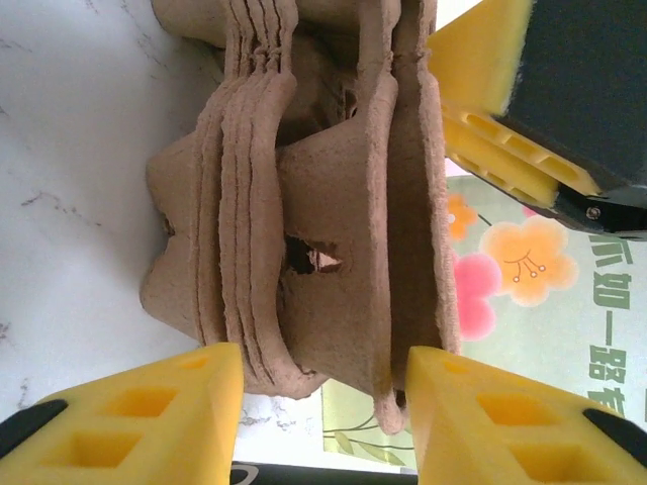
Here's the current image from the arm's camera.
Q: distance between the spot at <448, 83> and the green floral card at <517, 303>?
19.0 cm
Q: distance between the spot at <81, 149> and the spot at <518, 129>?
12.1 cm
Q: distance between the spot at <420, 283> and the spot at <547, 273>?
18.9 cm
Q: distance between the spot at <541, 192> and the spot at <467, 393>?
9.8 cm
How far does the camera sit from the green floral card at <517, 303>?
25.0 cm
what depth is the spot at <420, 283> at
9.2 cm
